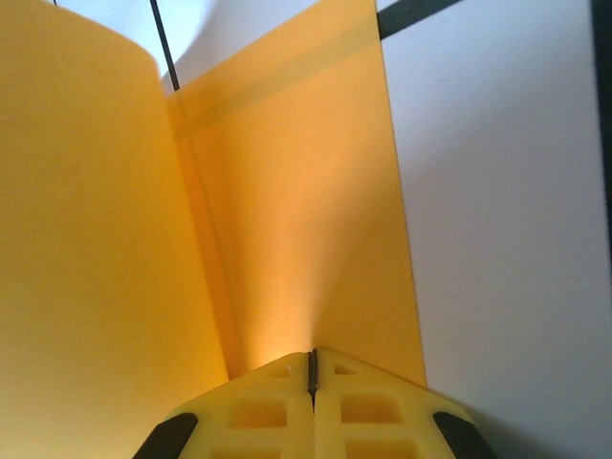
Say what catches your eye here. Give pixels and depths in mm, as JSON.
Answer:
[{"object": "sheet", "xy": [288, 211], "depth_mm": 87}]

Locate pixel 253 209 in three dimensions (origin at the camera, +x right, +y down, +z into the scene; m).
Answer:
(-0.013, -0.006, 0.097)

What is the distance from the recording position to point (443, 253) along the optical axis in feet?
0.198

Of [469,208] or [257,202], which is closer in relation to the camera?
[469,208]

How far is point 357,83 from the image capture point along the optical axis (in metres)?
0.063

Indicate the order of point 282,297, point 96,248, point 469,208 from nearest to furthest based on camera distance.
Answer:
point 469,208 → point 96,248 → point 282,297

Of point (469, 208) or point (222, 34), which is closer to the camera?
point (469, 208)

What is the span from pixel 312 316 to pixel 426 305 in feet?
0.110

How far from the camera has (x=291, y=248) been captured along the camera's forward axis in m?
0.090

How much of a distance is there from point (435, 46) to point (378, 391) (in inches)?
2.31

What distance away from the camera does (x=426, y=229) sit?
0.202 feet

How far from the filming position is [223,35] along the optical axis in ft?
0.285

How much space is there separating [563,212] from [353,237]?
0.118 feet

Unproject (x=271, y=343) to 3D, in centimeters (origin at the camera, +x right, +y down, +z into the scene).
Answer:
(-1.0, 3.2, 11.1)

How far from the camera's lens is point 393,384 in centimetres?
7.2

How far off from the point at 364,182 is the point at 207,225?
0.066m

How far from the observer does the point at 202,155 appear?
110 millimetres

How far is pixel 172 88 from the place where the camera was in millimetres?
112
